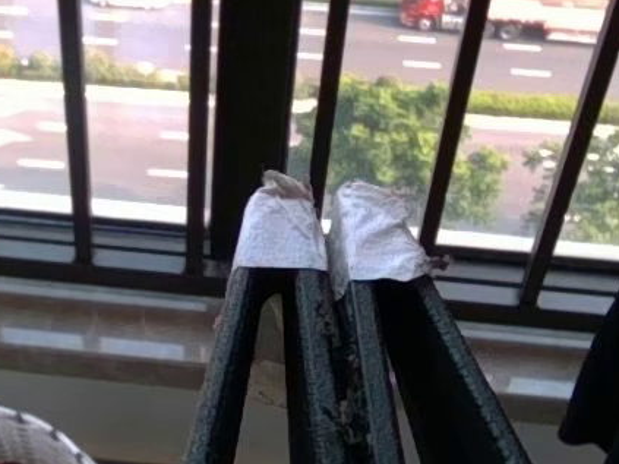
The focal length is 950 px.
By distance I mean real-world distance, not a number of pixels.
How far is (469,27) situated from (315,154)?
20.0 cm

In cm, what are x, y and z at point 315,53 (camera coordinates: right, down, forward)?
(0.5, -18.4, 99.0)

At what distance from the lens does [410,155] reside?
41.31 inches

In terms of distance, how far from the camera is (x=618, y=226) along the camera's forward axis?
1105mm

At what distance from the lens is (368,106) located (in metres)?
1.007

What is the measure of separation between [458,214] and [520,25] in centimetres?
24.1

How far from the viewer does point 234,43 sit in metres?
0.951

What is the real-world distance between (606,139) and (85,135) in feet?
1.786

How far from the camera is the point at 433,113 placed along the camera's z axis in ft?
3.321

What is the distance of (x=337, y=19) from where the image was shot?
2.956ft

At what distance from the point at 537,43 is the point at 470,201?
0.207 meters

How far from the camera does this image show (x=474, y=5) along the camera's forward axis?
894mm

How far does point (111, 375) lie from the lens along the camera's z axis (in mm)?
1070

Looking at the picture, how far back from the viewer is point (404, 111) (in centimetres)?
101.7

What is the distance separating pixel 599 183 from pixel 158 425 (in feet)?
1.905

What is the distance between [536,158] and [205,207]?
366 millimetres

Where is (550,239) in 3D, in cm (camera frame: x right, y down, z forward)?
(25.9, 0.7, 104.8)

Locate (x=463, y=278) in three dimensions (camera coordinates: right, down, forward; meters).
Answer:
(0.176, 0.053, 1.114)
